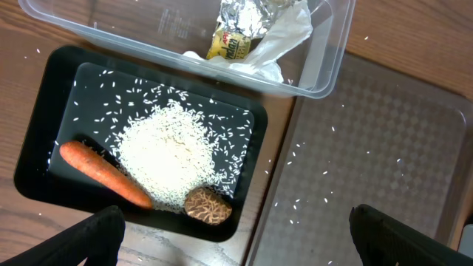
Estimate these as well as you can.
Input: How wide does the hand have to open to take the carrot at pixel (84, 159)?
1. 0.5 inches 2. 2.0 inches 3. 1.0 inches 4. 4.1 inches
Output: 3
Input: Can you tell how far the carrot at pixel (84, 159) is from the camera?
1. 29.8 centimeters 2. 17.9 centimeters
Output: 1
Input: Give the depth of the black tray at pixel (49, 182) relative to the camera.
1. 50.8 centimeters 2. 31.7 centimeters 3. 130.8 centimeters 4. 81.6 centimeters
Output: 2
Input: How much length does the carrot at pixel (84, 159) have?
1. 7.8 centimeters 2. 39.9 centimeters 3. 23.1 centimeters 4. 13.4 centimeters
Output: 4
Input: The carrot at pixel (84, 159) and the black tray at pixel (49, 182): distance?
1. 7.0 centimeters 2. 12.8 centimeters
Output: 1
